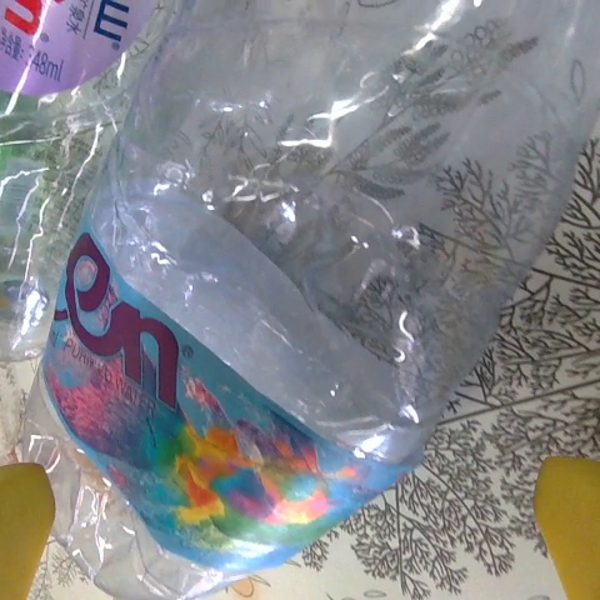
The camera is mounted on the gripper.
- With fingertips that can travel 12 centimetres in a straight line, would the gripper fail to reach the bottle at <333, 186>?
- no
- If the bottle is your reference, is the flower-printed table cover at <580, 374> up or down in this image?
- down
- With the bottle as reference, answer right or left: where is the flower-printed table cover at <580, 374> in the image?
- right
